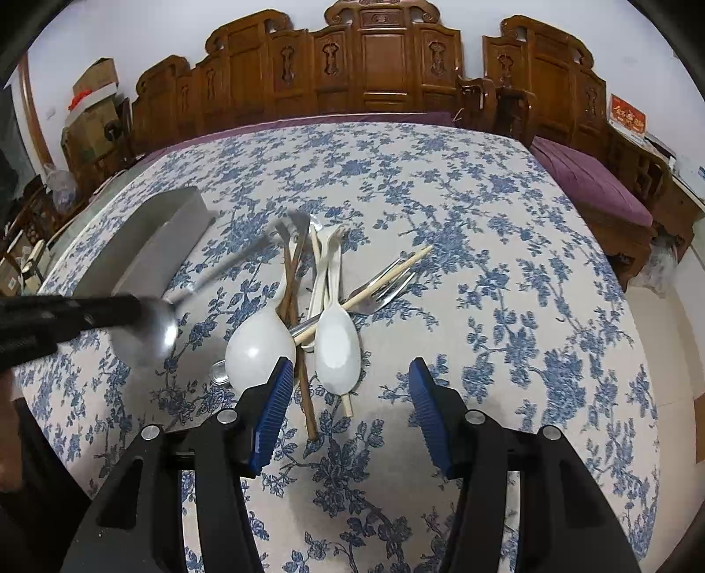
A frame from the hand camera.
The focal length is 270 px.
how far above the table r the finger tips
0.055 m
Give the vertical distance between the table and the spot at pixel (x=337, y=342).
0.022 m
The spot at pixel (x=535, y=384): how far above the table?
0.000 m
